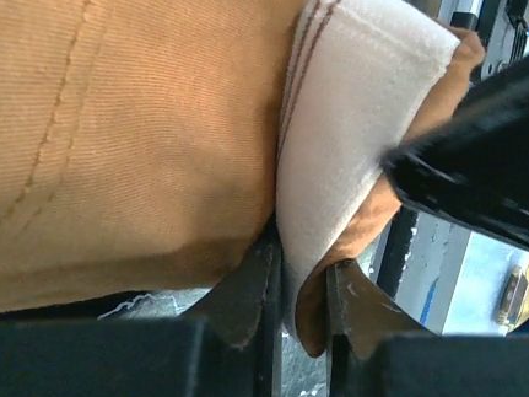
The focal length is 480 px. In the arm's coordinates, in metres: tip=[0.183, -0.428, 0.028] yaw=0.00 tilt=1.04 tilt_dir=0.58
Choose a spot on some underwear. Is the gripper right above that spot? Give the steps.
Underwear: pixel (103, 101)
Spot straight below the gripper: (285, 233)
Offset right in the image ≈ -0.059 m
Offset up in the image ≈ 0.053 m
Image right, in the arm's axes = (cos(yaw), sin(yaw)) = (cos(0.00), sin(0.00)) = (1.000, 0.000)
Image up, in the arm's axes = (-sin(yaw), cos(yaw)) = (0.000, 1.000)
Move = offset right × image right + offset up × image up = -0.059 × (1.000, 0.000) + 0.053 × (0.000, 1.000) = (-0.059, 0.053) m
Goal = tip + move = (0.183, -0.428) + (-0.059, 0.053) = (0.124, -0.375) m
Distance to move = √((-0.059)² + 0.053²) = 0.079 m
Lined up (within 0.02 m)? 0.079 ≥ 0.02, so no
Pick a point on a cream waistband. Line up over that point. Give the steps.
Cream waistband: pixel (350, 114)
Spot straight below the gripper: (285, 233)
Offset right in the image ≈ -0.016 m (measured in the arm's xy plane; from this camera angle, the point appears right of the landing spot)
Offset up in the image ≈ 0.046 m
Image right, in the arm's axes = (cos(yaw), sin(yaw)) = (cos(0.00), sin(0.00)) = (1.000, 0.000)
Image up, in the arm's axes = (-sin(yaw), cos(yaw)) = (0.000, 1.000)
Move = offset right × image right + offset up × image up = -0.016 × (1.000, 0.000) + 0.046 × (0.000, 1.000) = (-0.016, 0.046) m
Goal = tip + move = (0.183, -0.428) + (-0.016, 0.046) = (0.167, -0.382) m
Distance to move = √((-0.016)² + 0.046²) = 0.049 m
Lined up to begin with (within 0.02 m)? 0.049 ≥ 0.02, so no
